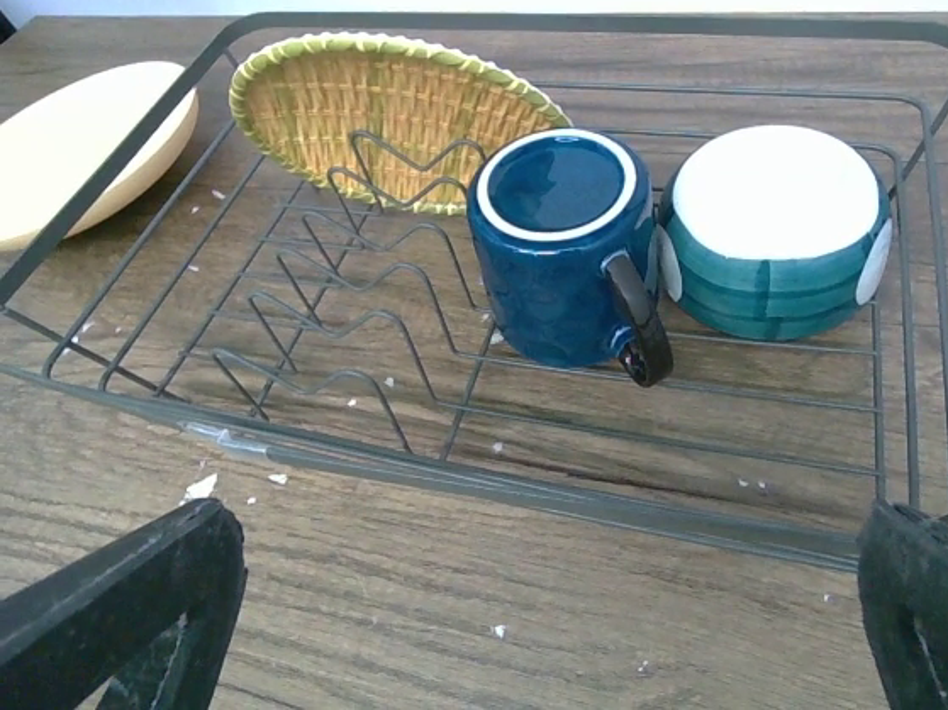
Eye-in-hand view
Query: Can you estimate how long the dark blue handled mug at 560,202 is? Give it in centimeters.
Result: 11.5
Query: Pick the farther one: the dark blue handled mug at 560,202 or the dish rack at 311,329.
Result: dish rack
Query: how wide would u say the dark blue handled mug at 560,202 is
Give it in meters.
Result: 0.079
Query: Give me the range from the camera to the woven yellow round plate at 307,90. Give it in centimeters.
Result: 32.2
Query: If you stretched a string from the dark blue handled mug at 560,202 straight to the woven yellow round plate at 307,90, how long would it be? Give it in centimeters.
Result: 14.1
